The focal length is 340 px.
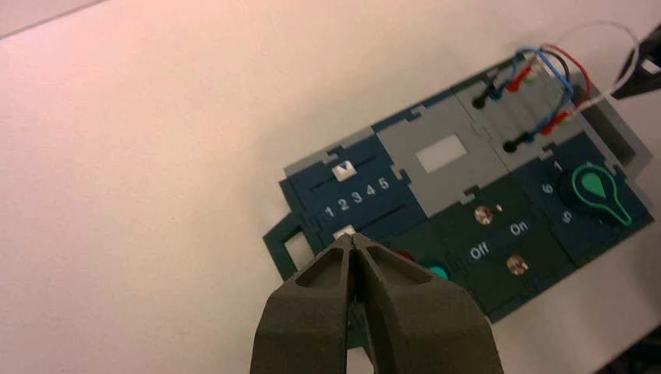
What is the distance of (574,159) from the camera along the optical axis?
0.345 metres

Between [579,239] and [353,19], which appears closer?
[579,239]

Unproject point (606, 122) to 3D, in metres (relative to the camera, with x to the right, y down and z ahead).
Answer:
(0.299, -0.071, 0.360)

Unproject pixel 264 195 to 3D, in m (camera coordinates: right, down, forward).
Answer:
(-0.080, 0.009, 0.419)

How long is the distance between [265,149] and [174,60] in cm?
18.9

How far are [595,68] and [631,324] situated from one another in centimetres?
34.6

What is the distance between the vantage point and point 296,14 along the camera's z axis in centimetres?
49.4

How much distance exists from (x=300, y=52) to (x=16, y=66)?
1.280 ft

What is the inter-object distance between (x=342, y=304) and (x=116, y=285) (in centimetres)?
40.2

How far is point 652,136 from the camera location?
17.71 inches

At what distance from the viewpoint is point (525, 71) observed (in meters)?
0.354

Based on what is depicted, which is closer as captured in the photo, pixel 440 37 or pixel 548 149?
pixel 548 149

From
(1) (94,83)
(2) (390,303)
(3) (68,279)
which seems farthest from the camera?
(1) (94,83)

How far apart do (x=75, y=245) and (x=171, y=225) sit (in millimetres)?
113

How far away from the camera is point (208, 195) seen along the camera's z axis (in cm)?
41.7

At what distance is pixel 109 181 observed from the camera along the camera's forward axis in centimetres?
41.9

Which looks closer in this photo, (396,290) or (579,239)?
(396,290)

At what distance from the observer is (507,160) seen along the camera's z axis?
0.344m

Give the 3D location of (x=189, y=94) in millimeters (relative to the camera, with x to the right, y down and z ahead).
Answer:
(-190, -127, 455)

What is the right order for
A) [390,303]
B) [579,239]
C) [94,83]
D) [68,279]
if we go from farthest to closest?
[94,83] > [68,279] > [579,239] > [390,303]

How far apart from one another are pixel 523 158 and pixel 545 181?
31 mm

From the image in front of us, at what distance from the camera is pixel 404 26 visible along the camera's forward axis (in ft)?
1.620

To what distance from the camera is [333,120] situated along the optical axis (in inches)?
17.67
